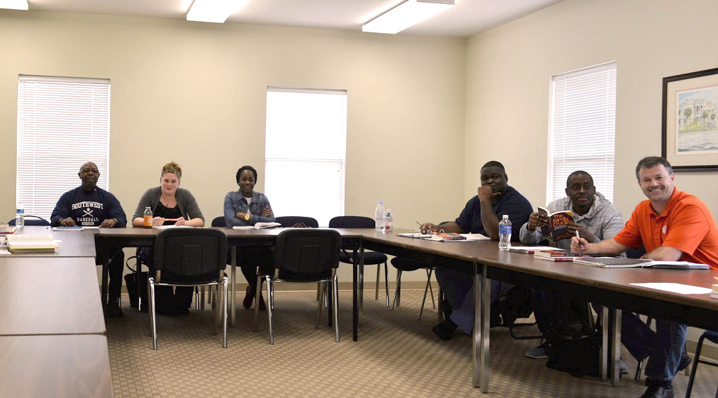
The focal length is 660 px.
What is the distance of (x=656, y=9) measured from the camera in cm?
482

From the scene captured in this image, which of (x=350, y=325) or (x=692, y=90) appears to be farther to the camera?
(x=350, y=325)

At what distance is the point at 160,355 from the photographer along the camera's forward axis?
418 cm

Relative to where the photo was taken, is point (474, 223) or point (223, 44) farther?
point (223, 44)

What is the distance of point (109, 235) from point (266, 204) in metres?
1.65

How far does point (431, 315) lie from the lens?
229 inches

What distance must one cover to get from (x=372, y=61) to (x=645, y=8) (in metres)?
3.02

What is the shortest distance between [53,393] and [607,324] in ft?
10.6

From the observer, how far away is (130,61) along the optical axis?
656cm

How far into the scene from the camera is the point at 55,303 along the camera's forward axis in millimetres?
1819

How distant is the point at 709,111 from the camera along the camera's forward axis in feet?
14.4

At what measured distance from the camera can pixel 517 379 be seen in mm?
3729

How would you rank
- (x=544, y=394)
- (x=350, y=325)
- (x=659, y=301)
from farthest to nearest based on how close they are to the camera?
1. (x=350, y=325)
2. (x=544, y=394)
3. (x=659, y=301)

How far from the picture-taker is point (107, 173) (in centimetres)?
664

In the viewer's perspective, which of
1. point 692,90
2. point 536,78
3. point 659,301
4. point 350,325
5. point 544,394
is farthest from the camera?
point 536,78

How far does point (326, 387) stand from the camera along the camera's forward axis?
352cm

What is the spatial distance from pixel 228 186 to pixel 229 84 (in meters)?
1.04

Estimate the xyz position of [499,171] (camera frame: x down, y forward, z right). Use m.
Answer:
(-0.19, 4.56, 0.96)

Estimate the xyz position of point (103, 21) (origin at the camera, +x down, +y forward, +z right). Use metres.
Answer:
(-1.73, 6.48, -2.50)

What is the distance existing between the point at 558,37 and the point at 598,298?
396 cm

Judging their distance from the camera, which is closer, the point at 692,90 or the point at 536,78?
the point at 692,90

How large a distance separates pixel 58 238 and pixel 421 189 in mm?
4200

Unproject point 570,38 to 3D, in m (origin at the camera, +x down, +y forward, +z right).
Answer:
(-1.39, 5.77, 1.84)
